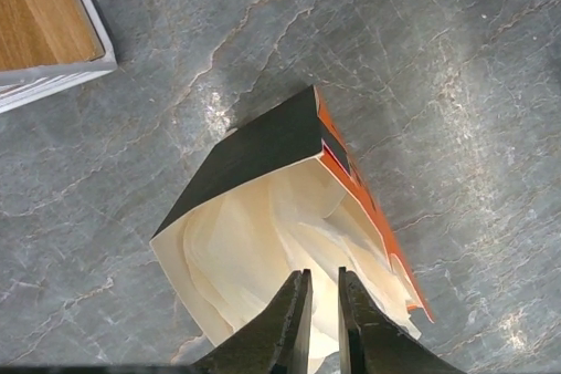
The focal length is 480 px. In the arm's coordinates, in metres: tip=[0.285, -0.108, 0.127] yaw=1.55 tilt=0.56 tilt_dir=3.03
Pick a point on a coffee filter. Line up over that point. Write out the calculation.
Coffee filter: at (255, 245)
Going straight down, the gripper lands at: (321, 262)
Error right in the picture ~ -0.022 m
Error up in the picture ~ 0.009 m
Picture right, in the arm's axes = (cos(yaw), sin(yaw)) = (cos(1.55), sin(1.55)) = (0.021, 1.000)
Picture up, in the arm's axes = (-sin(yaw), cos(yaw)) = (-1.000, 0.021)
Move = error right * picture right + error up * picture up = -0.022 * (0.021, 1.000) + 0.009 * (-1.000, 0.021) = (-0.009, -0.022) m
Target = tip + move = (0.285, -0.108) + (-0.009, -0.022) = (0.276, -0.130) m
Distance to move = sqrt((-0.009)**2 + (-0.022)**2) = 0.024 m
Lined up to begin with (within 0.02 m)? 0.024 >= 0.02, so no
